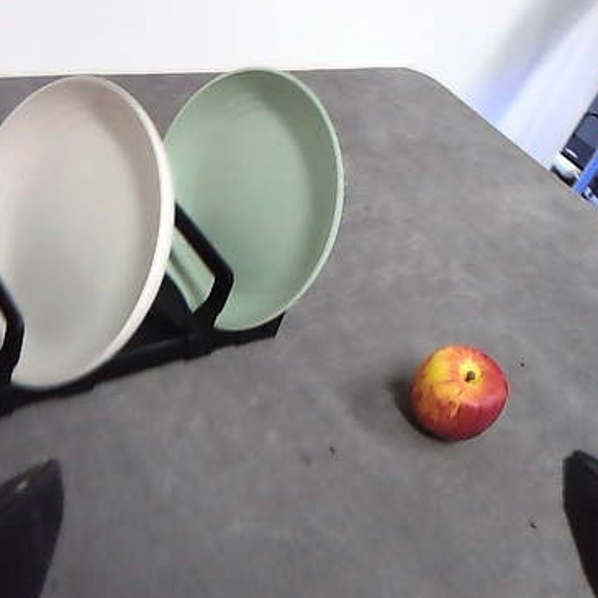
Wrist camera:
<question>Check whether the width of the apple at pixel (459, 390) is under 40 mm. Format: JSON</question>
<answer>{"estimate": false}</answer>
